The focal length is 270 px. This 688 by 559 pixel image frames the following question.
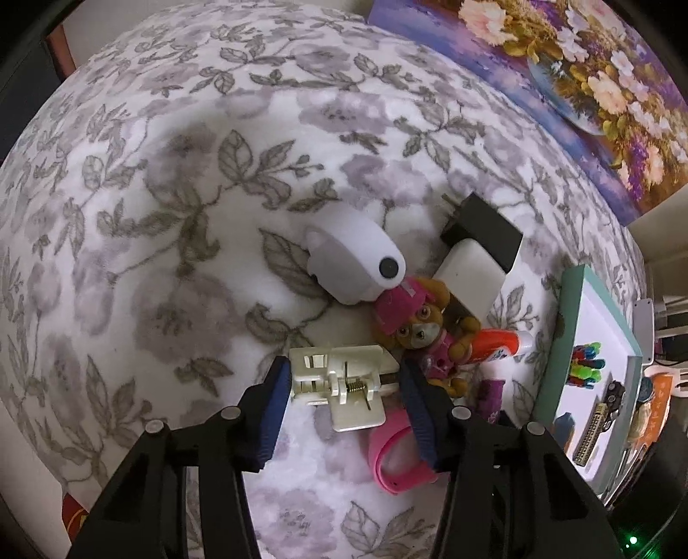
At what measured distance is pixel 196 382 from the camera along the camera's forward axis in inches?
5.13

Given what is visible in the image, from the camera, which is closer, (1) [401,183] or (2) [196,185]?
(2) [196,185]

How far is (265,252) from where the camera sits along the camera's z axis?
0.151 m

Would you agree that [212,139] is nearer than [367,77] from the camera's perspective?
Yes

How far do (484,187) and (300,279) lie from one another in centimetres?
17.4

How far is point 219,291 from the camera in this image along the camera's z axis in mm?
142

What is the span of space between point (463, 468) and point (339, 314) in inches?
4.38

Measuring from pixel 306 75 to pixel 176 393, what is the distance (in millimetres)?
280

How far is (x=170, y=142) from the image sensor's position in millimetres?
147

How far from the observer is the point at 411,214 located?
17.4 centimetres

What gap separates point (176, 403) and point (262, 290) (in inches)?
3.51

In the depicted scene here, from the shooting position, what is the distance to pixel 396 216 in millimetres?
171

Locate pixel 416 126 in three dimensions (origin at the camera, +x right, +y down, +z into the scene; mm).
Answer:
(65, -148, 192)

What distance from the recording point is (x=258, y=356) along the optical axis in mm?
140

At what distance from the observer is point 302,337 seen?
14.7cm

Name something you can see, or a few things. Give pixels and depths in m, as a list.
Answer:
- white plastic clip [339, 382]: 0.113 m
- floral blanket [172, 215]: 0.142 m

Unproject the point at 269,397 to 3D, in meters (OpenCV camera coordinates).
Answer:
(-0.026, 0.036, 0.085)

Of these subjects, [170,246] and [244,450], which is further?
[170,246]
